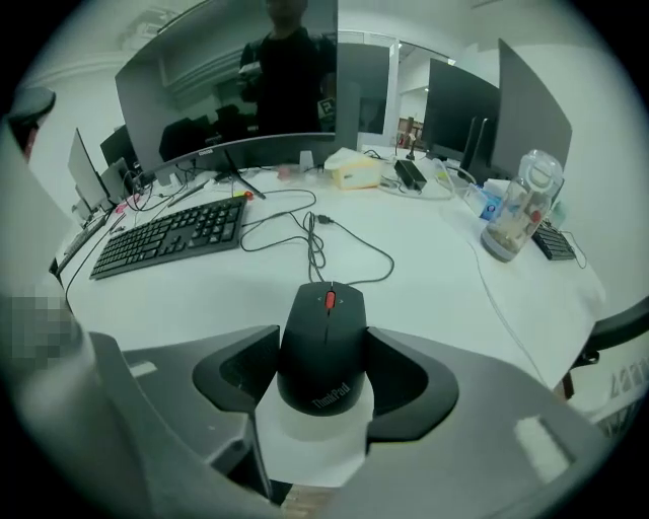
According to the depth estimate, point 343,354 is 86 mm from the camera.
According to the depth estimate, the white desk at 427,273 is 181 mm from the camera.
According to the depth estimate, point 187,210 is 253 mm from the camera.
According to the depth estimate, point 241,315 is 143 mm from the camera.
